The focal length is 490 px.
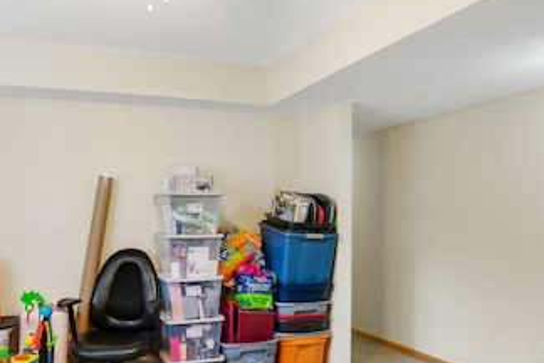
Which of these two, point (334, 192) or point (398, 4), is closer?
point (398, 4)

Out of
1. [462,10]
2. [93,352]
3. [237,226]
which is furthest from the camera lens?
[237,226]

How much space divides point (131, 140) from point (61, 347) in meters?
1.63

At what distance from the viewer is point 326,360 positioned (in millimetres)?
3819

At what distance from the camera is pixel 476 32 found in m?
2.37

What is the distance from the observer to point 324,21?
3000mm

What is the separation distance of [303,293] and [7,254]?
219 cm

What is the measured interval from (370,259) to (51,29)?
354cm

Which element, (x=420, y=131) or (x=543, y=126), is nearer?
(x=543, y=126)

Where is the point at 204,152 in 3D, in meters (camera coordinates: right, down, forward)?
(-0.58, -0.25, 4.19)

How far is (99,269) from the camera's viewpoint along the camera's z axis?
3.70 meters

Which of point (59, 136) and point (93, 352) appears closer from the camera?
point (93, 352)

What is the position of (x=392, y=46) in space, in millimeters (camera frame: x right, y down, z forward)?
(618, -696, 2559)

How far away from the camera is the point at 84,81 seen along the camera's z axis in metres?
3.52

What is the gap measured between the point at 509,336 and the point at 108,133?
133 inches

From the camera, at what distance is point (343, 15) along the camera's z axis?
2.92 meters

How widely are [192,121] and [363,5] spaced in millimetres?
1900

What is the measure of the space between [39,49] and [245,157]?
5.93 feet

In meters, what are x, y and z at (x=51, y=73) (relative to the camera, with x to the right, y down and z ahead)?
(-1.55, -0.76, 3.44)

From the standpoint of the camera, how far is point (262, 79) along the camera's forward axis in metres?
4.00

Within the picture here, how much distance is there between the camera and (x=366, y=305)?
16.7 feet

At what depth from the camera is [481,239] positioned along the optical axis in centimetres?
381

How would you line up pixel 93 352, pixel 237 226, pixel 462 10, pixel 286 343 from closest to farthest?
pixel 462 10 < pixel 93 352 < pixel 286 343 < pixel 237 226
